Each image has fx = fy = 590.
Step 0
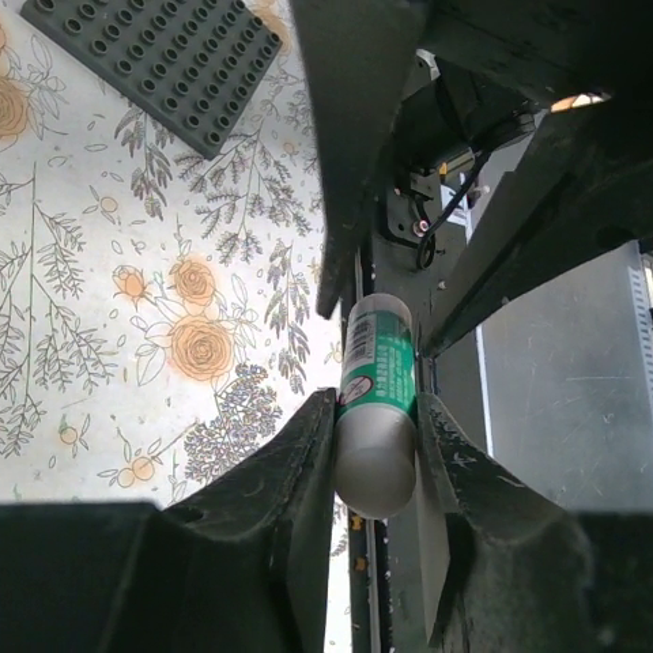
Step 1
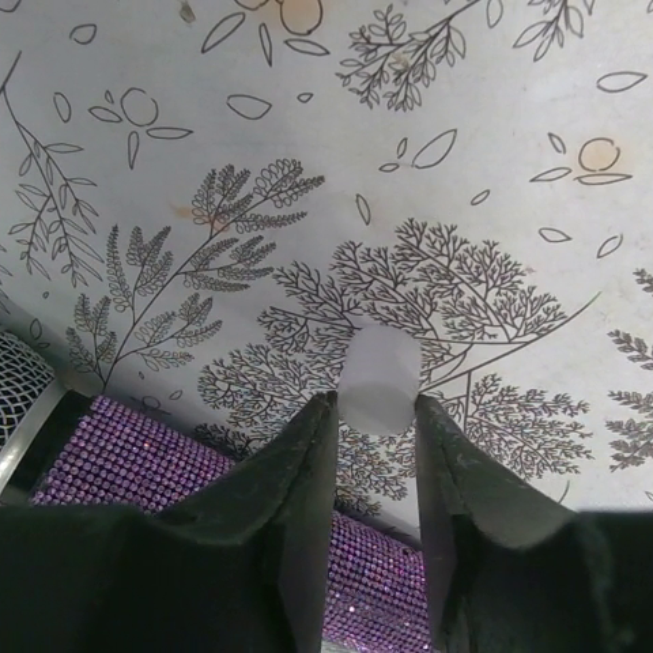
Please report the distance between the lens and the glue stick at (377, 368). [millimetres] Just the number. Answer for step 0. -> 142
